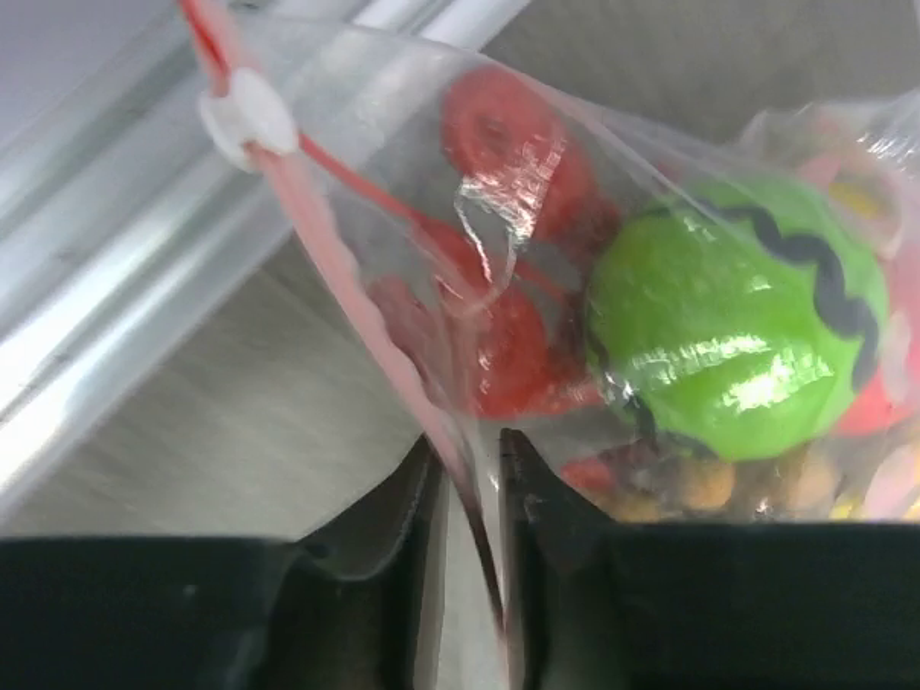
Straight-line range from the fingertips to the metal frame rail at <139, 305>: 132 mm.
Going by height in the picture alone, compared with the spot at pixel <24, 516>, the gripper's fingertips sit higher.
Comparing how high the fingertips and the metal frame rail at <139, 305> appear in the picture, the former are lower.
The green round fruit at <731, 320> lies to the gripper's right.
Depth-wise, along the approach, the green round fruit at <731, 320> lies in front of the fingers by 40 mm.
